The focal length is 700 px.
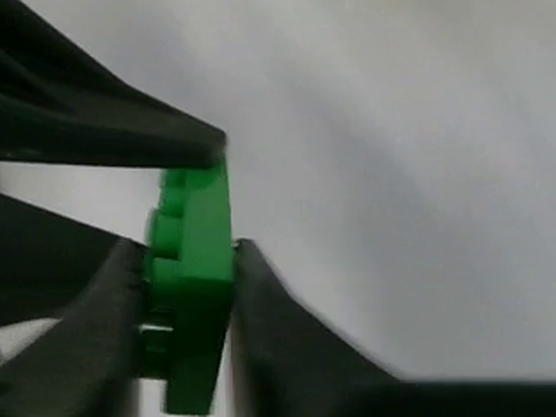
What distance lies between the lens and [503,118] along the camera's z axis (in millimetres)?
310

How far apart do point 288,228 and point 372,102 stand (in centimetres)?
7.5

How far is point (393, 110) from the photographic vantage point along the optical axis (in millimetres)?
335

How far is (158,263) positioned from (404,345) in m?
0.218

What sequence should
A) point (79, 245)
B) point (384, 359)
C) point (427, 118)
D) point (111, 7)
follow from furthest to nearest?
point (111, 7)
point (427, 118)
point (79, 245)
point (384, 359)

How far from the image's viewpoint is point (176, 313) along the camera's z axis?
0.397 feet

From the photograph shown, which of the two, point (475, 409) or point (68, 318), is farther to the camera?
point (68, 318)

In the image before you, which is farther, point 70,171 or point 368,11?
point 70,171

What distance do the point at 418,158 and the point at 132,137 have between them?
0.665 ft

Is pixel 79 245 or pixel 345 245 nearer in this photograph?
pixel 79 245

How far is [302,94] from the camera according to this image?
36.0cm

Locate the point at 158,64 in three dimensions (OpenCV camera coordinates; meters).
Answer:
(-0.072, -0.087, 0.411)

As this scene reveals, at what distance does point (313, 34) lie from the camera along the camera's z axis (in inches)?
14.18

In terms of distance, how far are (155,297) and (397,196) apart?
224mm

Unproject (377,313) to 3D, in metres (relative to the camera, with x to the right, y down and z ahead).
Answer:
(0.044, 0.047, 0.329)

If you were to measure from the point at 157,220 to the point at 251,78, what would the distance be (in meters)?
0.250

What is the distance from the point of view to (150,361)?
126 millimetres

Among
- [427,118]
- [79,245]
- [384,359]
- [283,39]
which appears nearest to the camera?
[384,359]

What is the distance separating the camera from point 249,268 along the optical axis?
12.4cm

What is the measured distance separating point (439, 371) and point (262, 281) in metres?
0.217

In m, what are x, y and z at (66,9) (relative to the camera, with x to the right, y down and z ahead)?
(-0.145, -0.136, 0.458)

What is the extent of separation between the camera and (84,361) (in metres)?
0.087

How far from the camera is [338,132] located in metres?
0.348
